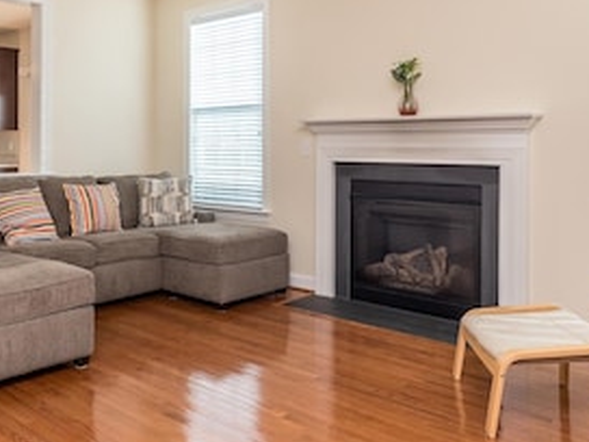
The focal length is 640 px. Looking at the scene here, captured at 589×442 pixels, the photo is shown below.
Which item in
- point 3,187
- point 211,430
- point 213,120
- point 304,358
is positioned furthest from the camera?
point 213,120

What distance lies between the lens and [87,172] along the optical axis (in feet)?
18.3

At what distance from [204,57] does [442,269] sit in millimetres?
2789

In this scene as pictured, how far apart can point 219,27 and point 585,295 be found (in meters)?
3.51

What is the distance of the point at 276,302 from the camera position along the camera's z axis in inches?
190

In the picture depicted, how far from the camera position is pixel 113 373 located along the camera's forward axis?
325 cm

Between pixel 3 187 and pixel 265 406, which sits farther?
pixel 3 187

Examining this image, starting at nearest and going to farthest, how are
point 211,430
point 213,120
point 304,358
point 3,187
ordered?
point 211,430 → point 304,358 → point 3,187 → point 213,120

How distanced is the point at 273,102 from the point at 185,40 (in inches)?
49.0

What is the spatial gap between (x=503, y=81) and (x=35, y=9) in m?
3.76

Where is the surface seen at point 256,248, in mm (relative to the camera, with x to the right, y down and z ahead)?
(-304, 185, 4791)

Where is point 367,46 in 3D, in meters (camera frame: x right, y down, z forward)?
(0.51, -1.29, 4.67)

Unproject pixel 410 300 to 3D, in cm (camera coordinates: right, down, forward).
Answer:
(77, 52, 466)

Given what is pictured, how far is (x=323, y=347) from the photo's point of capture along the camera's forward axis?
3.83 metres

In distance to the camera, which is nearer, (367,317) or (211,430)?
(211,430)

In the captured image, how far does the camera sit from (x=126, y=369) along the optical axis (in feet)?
10.9

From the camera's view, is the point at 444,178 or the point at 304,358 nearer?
the point at 304,358

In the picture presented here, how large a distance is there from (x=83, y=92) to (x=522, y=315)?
400 centimetres

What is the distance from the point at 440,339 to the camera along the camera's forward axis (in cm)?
407

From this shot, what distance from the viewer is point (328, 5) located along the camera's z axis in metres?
4.82

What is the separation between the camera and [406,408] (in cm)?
302

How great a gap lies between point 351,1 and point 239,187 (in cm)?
185

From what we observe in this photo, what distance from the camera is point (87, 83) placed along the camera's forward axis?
18.0 ft
